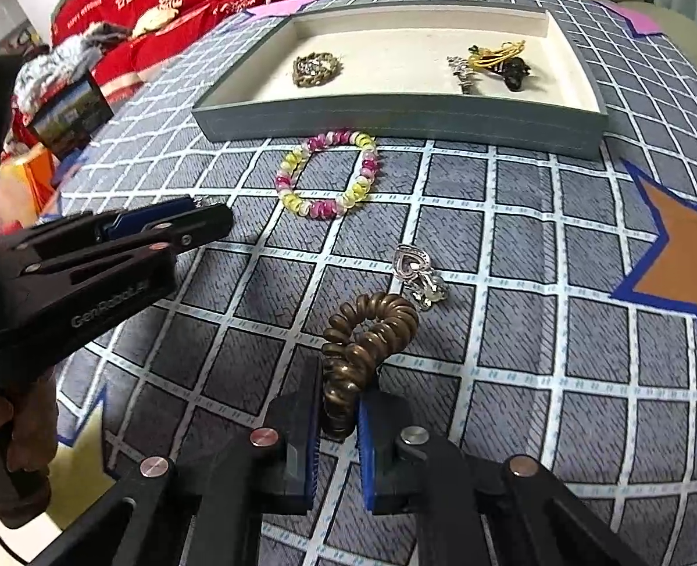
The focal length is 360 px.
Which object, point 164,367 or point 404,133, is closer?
point 164,367

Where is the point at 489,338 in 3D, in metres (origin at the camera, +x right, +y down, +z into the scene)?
(0.059, 0.023, 0.141)

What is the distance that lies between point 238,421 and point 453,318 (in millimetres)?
105

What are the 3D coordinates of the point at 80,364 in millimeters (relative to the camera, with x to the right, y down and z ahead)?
(-175, 54, 182)

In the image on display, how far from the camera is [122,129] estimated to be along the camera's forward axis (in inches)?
13.73

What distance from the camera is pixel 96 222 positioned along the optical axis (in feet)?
0.516

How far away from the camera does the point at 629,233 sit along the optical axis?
147mm

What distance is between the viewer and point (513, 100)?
6.41 inches

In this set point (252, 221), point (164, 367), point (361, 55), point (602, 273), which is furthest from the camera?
point (361, 55)

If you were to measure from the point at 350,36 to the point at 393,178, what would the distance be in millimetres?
241

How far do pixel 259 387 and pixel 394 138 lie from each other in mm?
169

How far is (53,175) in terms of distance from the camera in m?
0.506

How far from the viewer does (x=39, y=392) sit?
0.106 metres

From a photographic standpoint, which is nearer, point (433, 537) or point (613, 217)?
point (433, 537)

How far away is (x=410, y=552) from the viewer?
105mm

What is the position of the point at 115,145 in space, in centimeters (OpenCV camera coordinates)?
(-26.8, -16.0, 32.9)

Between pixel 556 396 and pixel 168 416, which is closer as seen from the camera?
pixel 556 396

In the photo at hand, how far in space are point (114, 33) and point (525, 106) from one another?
2082mm

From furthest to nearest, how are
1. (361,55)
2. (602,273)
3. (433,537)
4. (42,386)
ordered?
(361,55)
(602,273)
(42,386)
(433,537)

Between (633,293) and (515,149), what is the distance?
111 millimetres

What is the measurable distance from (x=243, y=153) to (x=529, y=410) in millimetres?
242

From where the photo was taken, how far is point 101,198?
27.5cm

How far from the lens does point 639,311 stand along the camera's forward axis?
127 millimetres
